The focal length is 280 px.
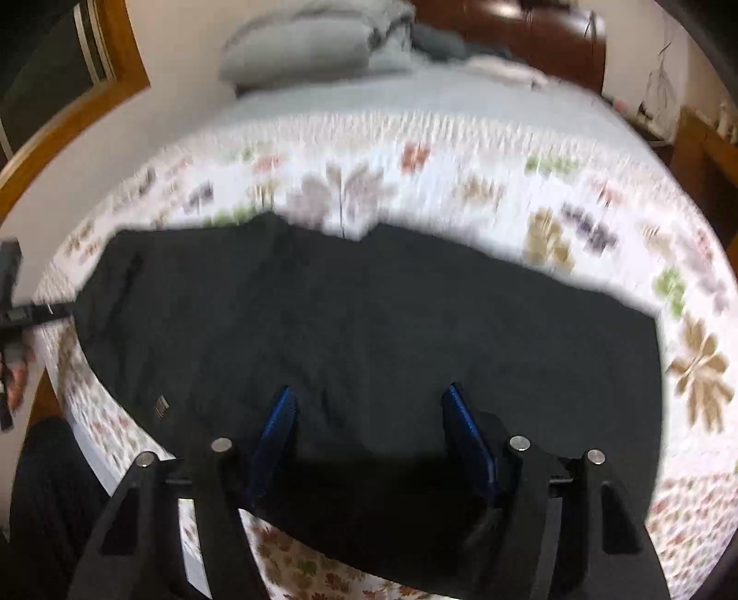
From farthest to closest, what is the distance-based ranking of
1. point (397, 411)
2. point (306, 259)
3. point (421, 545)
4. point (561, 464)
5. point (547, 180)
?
point (547, 180) → point (306, 259) → point (397, 411) → point (421, 545) → point (561, 464)

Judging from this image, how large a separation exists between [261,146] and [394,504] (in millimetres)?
641

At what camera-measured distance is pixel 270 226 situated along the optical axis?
268mm

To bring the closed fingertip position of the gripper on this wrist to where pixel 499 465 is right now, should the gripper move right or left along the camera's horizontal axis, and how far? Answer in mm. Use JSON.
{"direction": "right", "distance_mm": 38}

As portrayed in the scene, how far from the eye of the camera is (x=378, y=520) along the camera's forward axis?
129 mm

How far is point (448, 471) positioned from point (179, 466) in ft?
0.445

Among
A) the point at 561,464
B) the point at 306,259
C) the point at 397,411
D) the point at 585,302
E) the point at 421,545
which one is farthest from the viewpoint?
the point at 306,259

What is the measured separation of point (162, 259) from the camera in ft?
0.928

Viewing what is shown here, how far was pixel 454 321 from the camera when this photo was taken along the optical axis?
0.193 meters

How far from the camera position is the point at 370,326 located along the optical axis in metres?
0.198

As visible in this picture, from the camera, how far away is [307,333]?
209 millimetres

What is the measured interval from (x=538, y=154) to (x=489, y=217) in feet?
0.764

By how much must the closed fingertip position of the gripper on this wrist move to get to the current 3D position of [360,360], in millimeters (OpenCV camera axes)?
(-6, -7, 56)

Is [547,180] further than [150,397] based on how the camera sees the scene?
Yes

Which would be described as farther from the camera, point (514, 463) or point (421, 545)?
point (421, 545)

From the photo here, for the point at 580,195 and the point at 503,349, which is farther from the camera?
the point at 580,195

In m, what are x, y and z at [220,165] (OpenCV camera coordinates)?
(-0.308, -0.312, 0.476)

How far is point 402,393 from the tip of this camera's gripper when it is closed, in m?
0.048

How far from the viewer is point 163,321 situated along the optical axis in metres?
0.229

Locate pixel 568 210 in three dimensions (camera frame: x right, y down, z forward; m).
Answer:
(0.242, -0.127, 0.264)

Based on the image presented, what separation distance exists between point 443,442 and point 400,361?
59 mm

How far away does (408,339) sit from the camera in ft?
0.620

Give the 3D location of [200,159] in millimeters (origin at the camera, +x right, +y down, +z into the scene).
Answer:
(-409, -380, 529)

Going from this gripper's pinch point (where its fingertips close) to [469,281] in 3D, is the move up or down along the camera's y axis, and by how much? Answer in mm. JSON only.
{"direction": "up", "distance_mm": 63}

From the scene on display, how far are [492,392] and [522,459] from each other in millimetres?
101

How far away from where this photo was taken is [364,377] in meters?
0.179

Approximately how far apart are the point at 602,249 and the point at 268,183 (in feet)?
1.537
